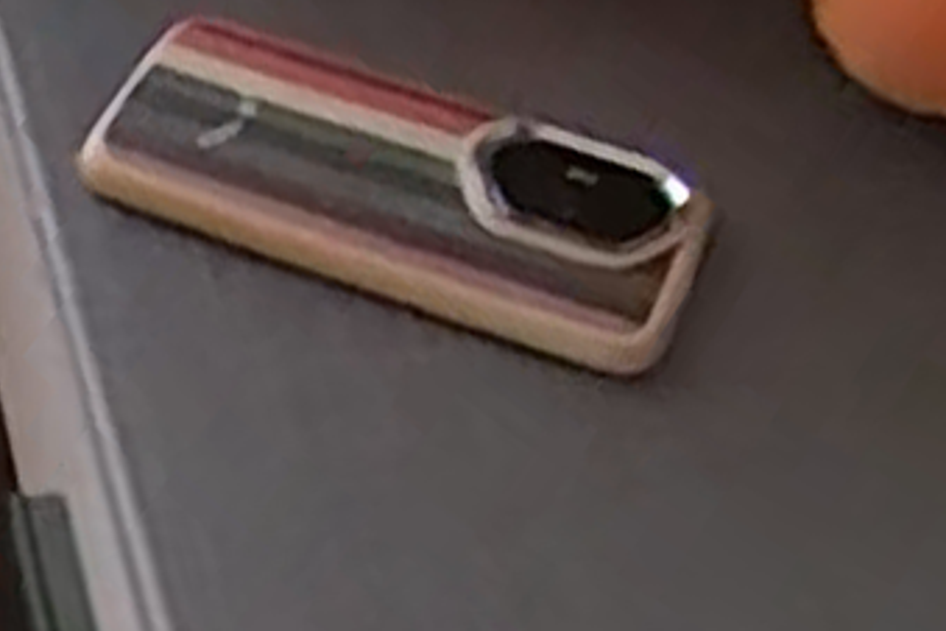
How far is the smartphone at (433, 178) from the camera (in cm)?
53.3
